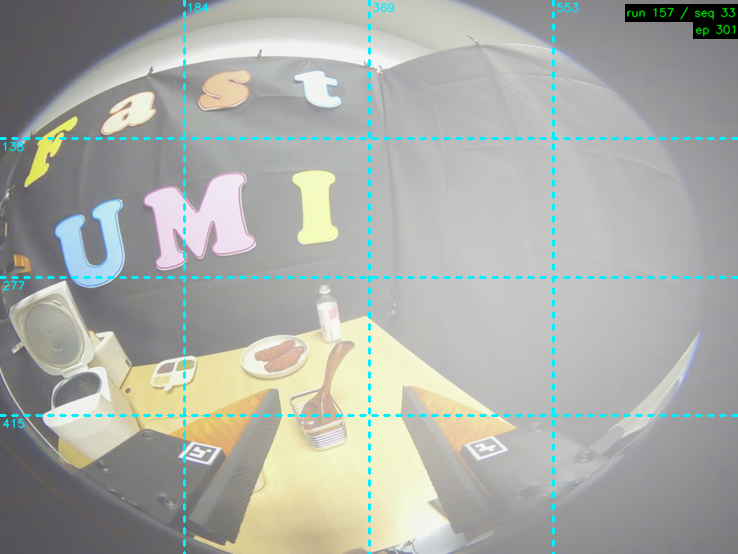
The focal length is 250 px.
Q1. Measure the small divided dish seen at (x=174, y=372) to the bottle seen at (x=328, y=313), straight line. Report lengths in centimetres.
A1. 53.0cm

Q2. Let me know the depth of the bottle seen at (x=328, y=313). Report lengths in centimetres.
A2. 67.5cm

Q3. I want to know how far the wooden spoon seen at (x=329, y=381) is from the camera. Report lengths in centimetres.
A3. 38.0cm

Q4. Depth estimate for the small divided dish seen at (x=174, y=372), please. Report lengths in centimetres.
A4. 50.7cm

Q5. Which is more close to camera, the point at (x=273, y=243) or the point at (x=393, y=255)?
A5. the point at (x=273, y=243)

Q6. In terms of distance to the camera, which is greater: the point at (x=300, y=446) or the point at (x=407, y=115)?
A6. the point at (x=407, y=115)

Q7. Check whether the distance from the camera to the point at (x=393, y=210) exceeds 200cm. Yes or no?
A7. no

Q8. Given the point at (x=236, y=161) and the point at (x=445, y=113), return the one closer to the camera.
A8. the point at (x=236, y=161)

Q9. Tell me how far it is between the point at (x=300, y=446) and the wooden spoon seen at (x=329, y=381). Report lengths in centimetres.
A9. 16.4cm

